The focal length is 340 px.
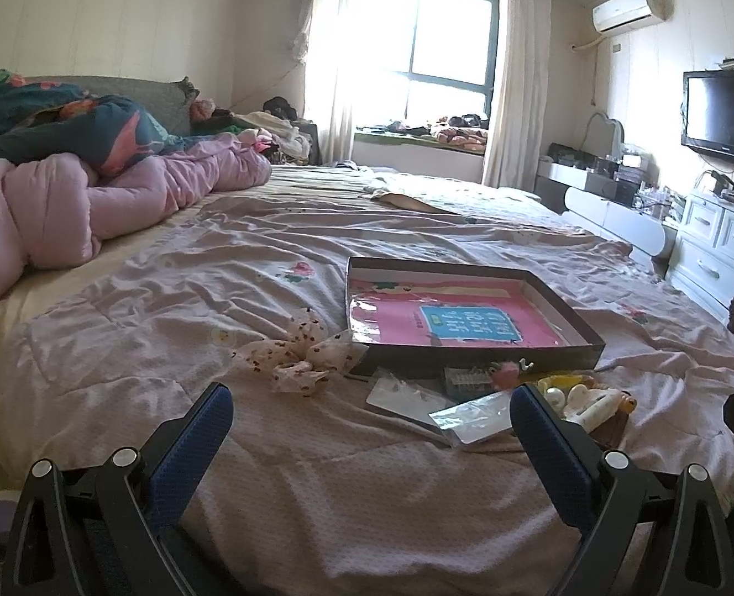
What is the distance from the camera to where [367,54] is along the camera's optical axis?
2720mm

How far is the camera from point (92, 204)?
0.506 metres

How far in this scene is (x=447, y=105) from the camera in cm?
304.8

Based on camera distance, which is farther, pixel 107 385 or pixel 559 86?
pixel 559 86

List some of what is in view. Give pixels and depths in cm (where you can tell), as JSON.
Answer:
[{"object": "dark floral blanket", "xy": [39, 118]}, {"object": "shallow dark box", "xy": [480, 359], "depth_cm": 31.4}, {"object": "pink quilt", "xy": [92, 201], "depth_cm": 50.9}, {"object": "spotted fabric scrunchie", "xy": [295, 357], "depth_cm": 29.1}]

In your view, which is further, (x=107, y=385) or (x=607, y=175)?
(x=607, y=175)

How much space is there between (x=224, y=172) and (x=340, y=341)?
1070 mm

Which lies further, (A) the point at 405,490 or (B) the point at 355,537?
(A) the point at 405,490

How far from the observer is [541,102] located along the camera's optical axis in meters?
2.406

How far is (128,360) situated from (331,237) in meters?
0.503

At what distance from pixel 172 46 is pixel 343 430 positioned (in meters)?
2.691

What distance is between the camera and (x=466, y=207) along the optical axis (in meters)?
1.145

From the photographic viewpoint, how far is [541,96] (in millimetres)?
2380

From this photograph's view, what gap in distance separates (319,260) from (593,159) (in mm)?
2953

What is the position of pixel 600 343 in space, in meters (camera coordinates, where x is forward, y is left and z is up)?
(0.336, -0.279, -0.055)

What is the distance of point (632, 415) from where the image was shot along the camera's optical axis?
266 mm

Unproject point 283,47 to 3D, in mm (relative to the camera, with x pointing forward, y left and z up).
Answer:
(2432, 772, 2297)

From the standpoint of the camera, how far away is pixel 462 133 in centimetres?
276.3
